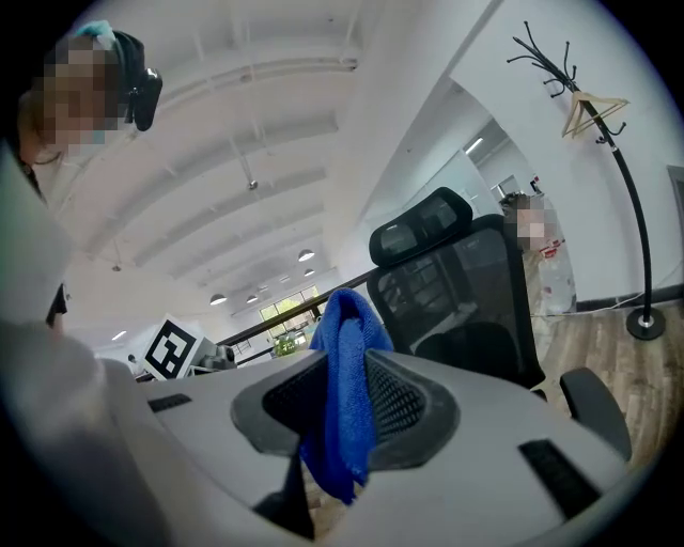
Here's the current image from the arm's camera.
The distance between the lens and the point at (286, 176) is 124.3 inches.
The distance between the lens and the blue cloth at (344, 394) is 3.6 inches.
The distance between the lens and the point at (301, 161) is 115.2 inches.
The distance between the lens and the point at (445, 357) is 17.8 inches.
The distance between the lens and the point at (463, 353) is 16.4 inches.
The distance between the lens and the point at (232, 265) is 185.2 inches.
